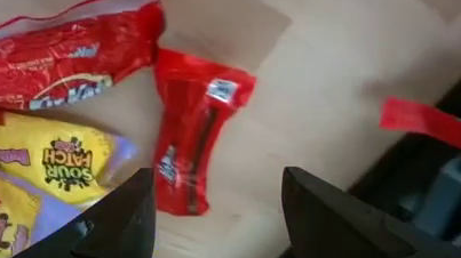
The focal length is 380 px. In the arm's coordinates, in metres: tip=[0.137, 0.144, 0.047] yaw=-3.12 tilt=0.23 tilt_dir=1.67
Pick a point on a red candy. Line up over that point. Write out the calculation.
Red candy: at (195, 132)
Where the gripper would land: (220, 119)
Offset right in the image ≈ -0.009 m
Offset up in the image ≈ -0.006 m
Image right, in the arm's axes = (cos(yaw), sin(yaw)) = (cos(-3.12), sin(-3.12)) = (-1.000, -0.022)
Image up, in the arm's axes = (-sin(yaw), cos(yaw)) = (0.022, -1.000)
Move = offset right × image right + offset up × image up = -0.009 × (-1.000, -0.022) + (-0.006) × (0.022, -1.000) = (0.009, 0.006) m
Target = tip + move = (0.137, 0.144) + (0.009, 0.006) = (0.146, 0.150) m
Distance to move = √(0.009² + 0.006²) = 0.011 m
Lined up before the move (within 0.02 m)? 0.011 < 0.02, so yes
